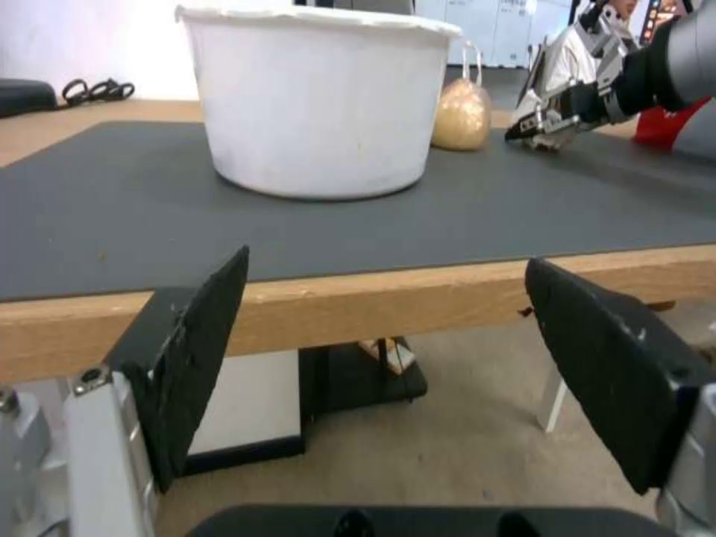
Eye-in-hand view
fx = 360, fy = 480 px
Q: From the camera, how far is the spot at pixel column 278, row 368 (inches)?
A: 39.7in
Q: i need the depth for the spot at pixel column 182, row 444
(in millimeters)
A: 88mm
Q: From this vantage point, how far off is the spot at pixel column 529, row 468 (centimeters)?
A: 109.2cm
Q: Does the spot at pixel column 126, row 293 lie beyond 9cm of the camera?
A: yep
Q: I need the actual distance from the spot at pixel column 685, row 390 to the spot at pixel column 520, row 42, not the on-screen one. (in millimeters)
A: 3470mm
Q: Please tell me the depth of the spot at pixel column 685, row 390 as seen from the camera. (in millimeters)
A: 72mm
